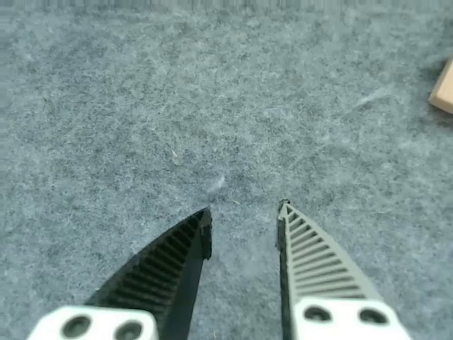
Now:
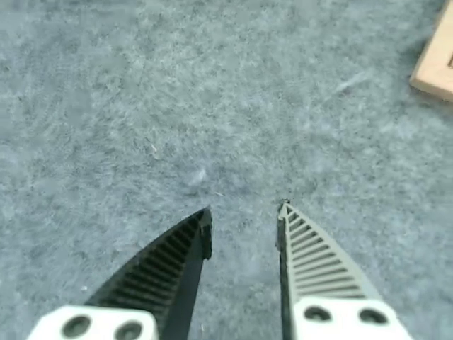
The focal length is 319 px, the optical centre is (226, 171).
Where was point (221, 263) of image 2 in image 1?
[235, 270]
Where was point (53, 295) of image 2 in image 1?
[68, 295]
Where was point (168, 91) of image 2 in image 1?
[190, 98]
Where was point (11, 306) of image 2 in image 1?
[27, 303]
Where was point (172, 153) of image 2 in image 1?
[191, 159]
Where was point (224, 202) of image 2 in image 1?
[241, 210]
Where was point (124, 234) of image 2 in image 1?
[141, 237]
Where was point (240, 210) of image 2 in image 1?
[256, 218]
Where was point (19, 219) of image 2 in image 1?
[39, 218]
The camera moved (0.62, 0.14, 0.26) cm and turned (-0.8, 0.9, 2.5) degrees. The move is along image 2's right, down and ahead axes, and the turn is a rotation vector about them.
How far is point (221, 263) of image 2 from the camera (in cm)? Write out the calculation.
In image 1: (235, 270)
Lens distortion: small
Without the rotation = (235, 270) rotated by (0.8, -0.9, -2.5) degrees = (234, 265)
Parallax in x = 234 - 221 = 13 px
Pixels from centre = 234 - 226 = 8 px
Depth = (focal length * move right - pixels from centre * move ahead) / parallax = (319 * 0.62 - 8 * 0.26) / 13 = (197.78 - 2.08) / 13 = 195.7 / 13 = 15.1 cm
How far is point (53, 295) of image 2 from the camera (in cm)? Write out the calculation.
In image 1: (68, 295)
Lens distortion: small
Without the rotation = (68, 295) rotated by (0.8, -0.9, -2.5) degrees = (68, 298)
Parallax in x = 68 - 53 = 15 px
Pixels from centre = 68 - 226 = -158 px
Depth = (focal length * move right - pixels from centre * move ahead) / parallax = (319 * 0.62 - (-158) * 0.26) / 15 = (197.78 - (-41.08)) / 15 = 238.86 / 15 = 15.9 cm
